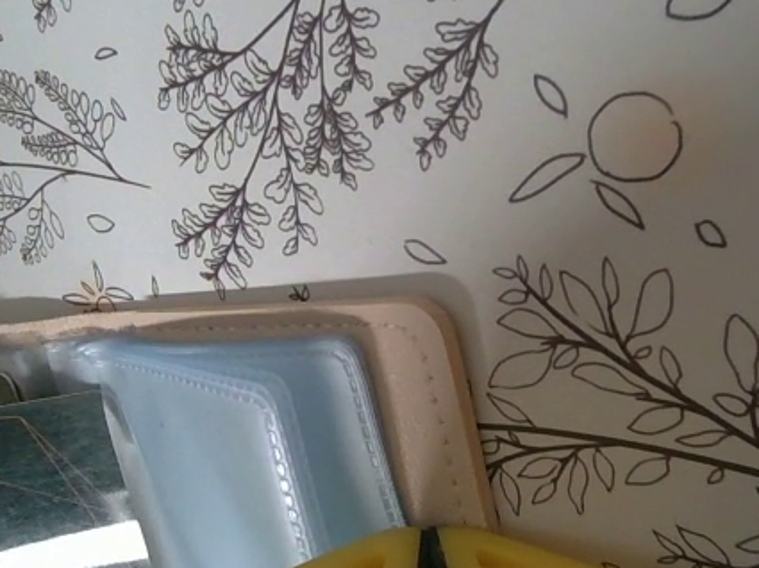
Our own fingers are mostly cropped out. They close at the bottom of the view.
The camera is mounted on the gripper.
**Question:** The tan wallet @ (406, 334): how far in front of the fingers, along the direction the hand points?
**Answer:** 7 mm

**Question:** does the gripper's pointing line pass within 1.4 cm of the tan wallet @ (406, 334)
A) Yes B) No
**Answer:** B

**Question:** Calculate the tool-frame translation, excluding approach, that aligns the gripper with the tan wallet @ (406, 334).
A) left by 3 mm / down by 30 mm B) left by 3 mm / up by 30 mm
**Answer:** B

